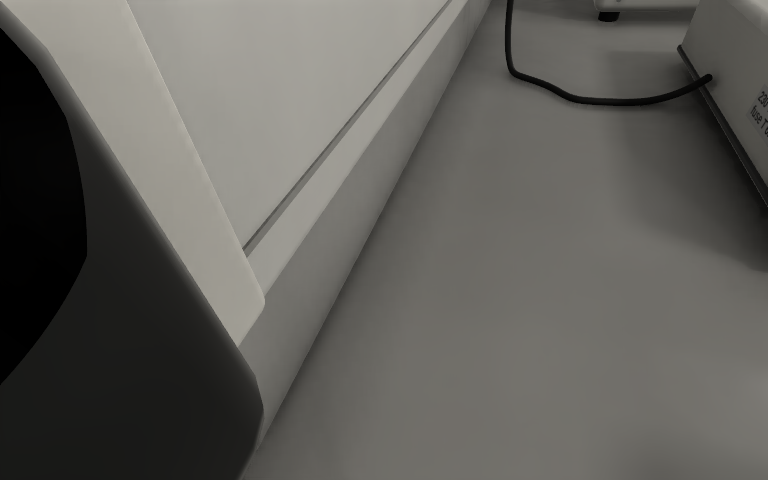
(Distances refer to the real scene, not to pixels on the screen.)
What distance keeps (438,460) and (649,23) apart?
22.84 inches

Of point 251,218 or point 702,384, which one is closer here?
point 251,218

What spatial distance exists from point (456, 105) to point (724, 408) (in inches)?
11.36

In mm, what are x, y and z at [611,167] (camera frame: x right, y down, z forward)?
(158, -50, 267)

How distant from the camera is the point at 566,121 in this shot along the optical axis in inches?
12.52

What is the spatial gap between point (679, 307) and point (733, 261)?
0.162ft

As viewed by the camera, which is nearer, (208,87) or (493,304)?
(208,87)

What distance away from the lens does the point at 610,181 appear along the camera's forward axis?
0.837ft

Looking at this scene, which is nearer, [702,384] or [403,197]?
[702,384]

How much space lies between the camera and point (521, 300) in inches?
7.54

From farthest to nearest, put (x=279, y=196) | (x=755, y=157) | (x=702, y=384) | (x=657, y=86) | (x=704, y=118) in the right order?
(x=657, y=86)
(x=704, y=118)
(x=755, y=157)
(x=702, y=384)
(x=279, y=196)

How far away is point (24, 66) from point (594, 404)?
0.601ft

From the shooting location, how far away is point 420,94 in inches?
11.52

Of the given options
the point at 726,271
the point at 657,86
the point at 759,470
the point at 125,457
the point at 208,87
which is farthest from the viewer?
the point at 657,86

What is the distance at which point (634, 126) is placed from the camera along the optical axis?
30.4 cm

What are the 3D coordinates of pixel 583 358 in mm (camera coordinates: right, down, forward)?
(87, 51, 167)

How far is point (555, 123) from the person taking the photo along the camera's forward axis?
317 mm

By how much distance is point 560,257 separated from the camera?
21.0 cm

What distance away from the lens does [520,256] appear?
0.213m

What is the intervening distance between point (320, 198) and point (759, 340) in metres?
0.198

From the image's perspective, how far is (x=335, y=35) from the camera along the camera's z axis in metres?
0.102

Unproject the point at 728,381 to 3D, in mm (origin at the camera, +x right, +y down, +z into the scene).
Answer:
(139, 57, 155)

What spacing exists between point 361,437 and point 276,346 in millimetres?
49
